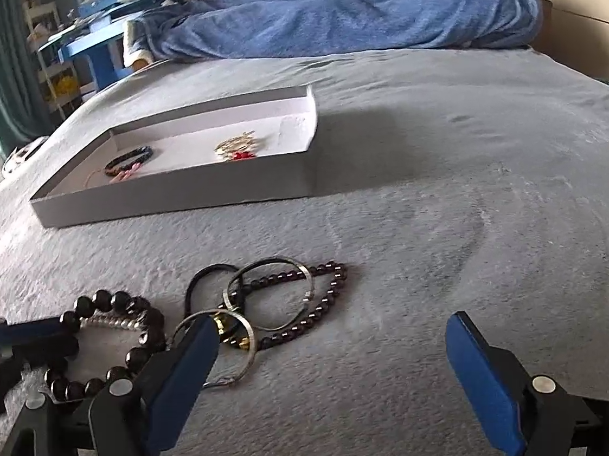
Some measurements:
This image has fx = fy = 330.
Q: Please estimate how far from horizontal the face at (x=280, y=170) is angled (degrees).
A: 88°
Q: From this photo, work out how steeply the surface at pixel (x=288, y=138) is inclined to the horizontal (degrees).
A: 3°
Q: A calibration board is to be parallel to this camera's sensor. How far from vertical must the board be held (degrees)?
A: 37°
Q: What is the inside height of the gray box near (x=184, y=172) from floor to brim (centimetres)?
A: 3.4 centimeters
